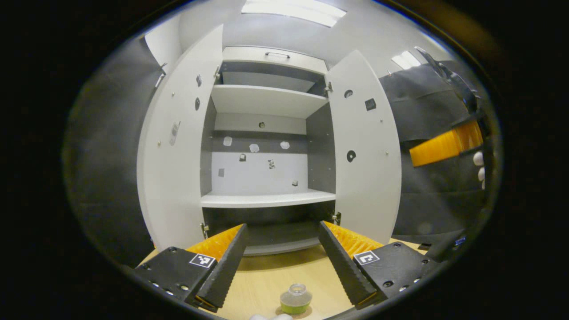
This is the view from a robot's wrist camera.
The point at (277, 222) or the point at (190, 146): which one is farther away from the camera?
The point at (277, 222)
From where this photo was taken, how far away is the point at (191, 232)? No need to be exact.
9 in
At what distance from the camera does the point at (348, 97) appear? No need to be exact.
16 in
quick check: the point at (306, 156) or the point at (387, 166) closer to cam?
The point at (387, 166)
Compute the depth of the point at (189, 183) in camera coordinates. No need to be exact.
11 in
